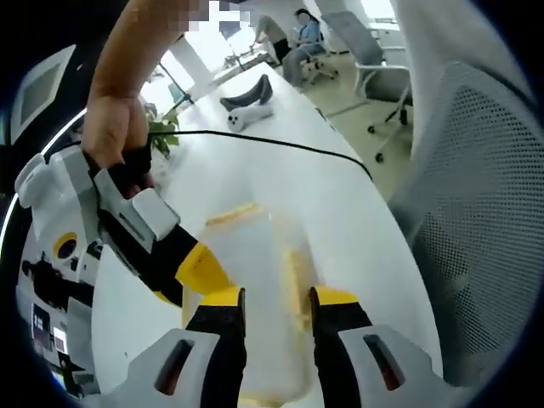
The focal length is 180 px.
How far away from the viewer does the surface at (299, 55) sit?
1: 2.6 ft 2: 6.1 ft 3: 4.0 ft
2: 6.1 ft

What depth does the camera see the surface at (269, 189) at?
1: 1.5 ft 2: 0.9 ft
2: 0.9 ft

What is the depth value of the surface at (337, 56)?
1: 4.9 ft 2: 9.5 ft
2: 9.5 ft

Depth check: is the surface at (199, 87) in front of the surface at (224, 72) from the camera's point of view?
1: No 2: Yes
1: No

